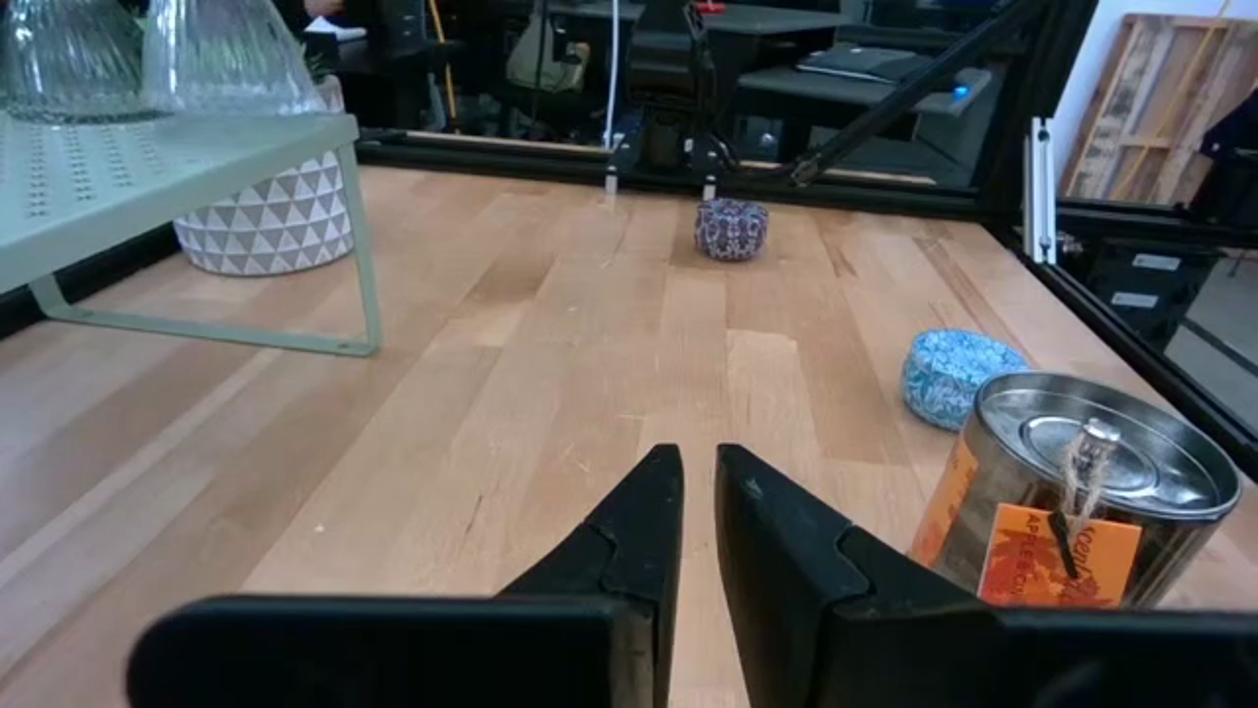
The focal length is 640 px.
Question: In the real world, how wide is the small purple patterned holder at [732, 225]? I need it in m.
Answer: It measures about 0.06 m.

Question: Which is closer: the wooden pallet at [1143, 105], the small purple patterned holder at [732, 225]?
Answer: The small purple patterned holder is closer.

